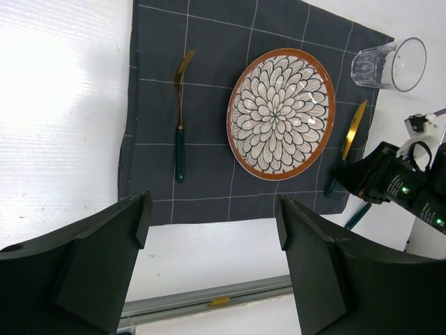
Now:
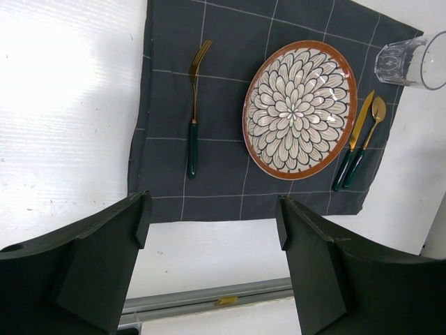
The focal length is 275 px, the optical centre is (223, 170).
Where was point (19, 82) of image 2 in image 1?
[9, 93]
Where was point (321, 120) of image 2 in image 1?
[302, 123]
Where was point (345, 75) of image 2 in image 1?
[323, 79]
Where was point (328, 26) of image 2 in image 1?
[305, 34]
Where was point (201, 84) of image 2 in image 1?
[186, 92]
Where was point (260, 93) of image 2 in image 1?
[243, 99]
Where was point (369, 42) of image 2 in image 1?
[344, 49]
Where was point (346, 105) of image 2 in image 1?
[325, 107]
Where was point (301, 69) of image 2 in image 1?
[281, 75]
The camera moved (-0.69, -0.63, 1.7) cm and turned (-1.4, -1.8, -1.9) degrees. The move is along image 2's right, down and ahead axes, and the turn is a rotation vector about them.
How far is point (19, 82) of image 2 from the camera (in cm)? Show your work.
Match in image 1: (9, 93)
Lens distortion: small
Corrected for the turn = (9, 93) rotated by (1.4, 1.8, 1.9) degrees = (24, 81)
Disparity in x = 24 - 19 = 5 px, too small to triangulate
Depth ≈ 29.6 cm
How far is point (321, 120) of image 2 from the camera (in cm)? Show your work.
Match in image 1: (302, 123)
Lens distortion: small
Corrected for the turn = (302, 123) rotated by (1.4, 1.8, 1.9) degrees = (313, 118)
Disparity in x = 313 - 321 = -8 px, too small to triangulate
Depth ≈ 45.8 cm
